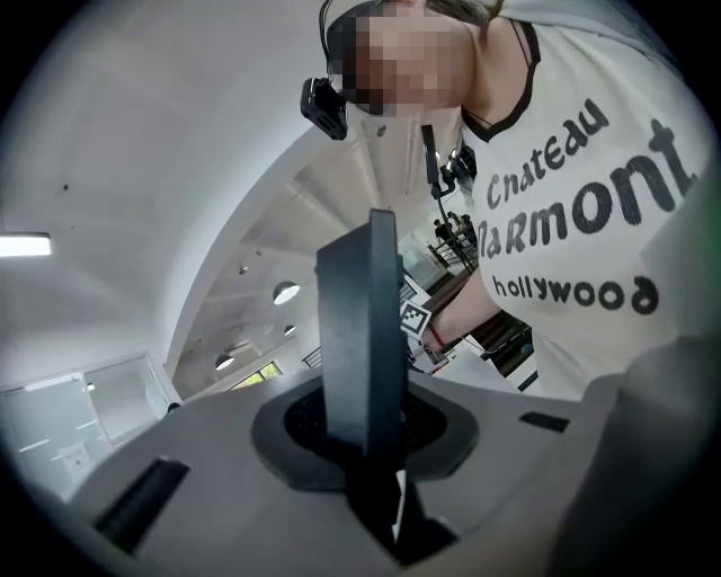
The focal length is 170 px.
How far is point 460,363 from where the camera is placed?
0.618 m

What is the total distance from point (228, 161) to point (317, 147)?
0.696 m

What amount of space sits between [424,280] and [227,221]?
8309 mm

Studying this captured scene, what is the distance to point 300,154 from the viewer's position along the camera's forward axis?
93.6cm

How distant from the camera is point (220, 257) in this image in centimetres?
112.8

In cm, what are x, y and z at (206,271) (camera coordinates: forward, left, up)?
(110.6, 123.4, 12.2)

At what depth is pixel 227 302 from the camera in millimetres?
3558

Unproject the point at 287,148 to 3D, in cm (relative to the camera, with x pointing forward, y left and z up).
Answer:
(82.7, 43.7, 83.9)

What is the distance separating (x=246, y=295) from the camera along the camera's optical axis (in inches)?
160.35

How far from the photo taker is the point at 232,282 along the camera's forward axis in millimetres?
3243

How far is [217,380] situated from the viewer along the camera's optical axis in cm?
385.0

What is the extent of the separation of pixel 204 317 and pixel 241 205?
389.2 cm

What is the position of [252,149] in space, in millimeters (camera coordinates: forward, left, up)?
(867, 730, 935)

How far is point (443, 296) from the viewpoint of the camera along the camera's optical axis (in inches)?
30.45

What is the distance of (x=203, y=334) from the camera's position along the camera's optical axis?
3.613m
